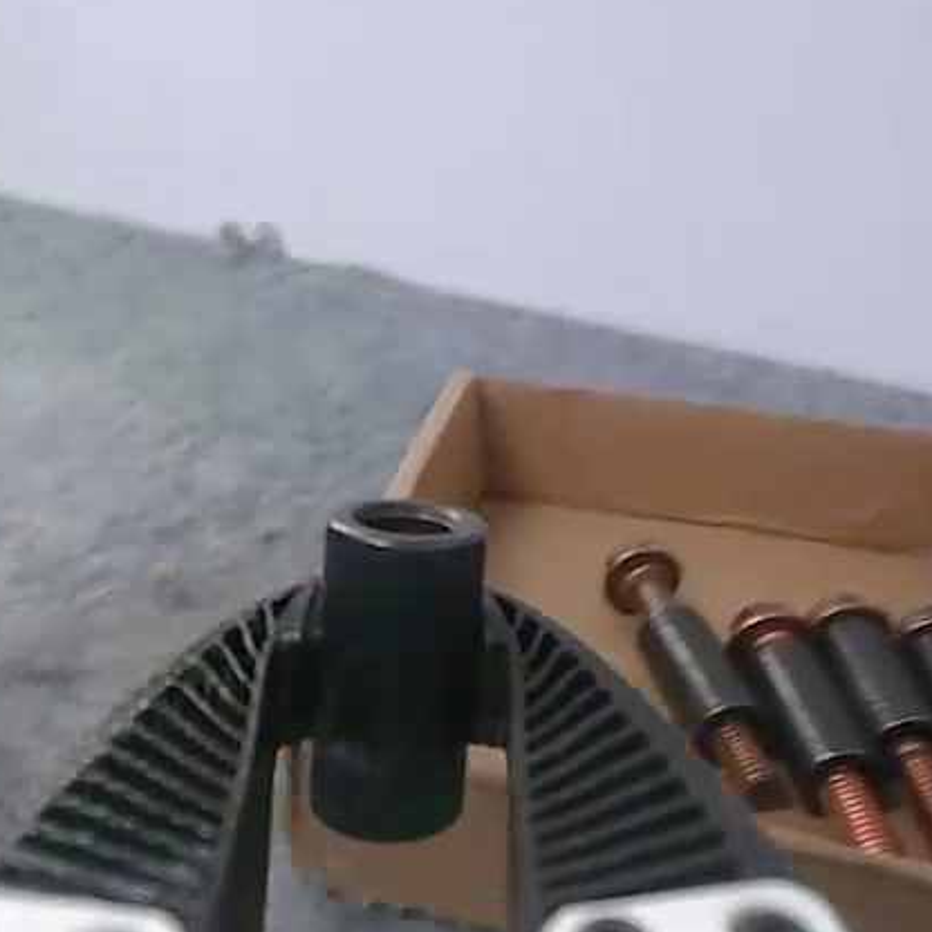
Can I get the width of the black sleeve? -> 19 mm
From this vantage point, how far off is the black sleeve? -> 111 mm
What is the longest dimension of the black sleeve? -> 38 mm
